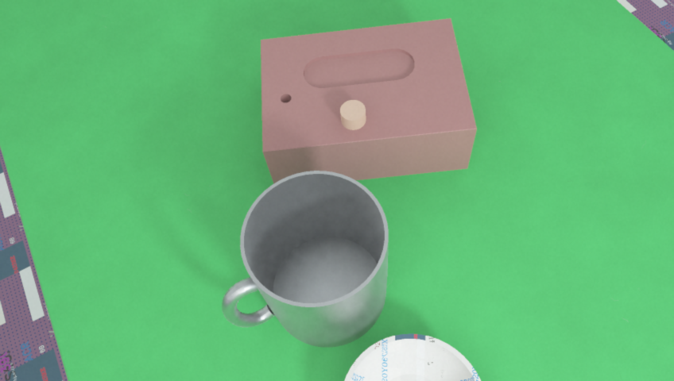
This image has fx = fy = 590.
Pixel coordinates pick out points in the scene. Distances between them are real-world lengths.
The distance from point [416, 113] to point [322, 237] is 12.5 centimetres.
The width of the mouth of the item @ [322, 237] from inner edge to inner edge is 8.9 centimetres.
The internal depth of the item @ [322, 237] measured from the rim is 9.9 centimetres.
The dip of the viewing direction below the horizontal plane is 61°.
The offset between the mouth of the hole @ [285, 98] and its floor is 0.8 centimetres.
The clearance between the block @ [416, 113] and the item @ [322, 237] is 4.9 centimetres.
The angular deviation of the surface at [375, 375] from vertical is 46°.
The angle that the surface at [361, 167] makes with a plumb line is 0°.
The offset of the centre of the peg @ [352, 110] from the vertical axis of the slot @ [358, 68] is 5.2 centimetres.
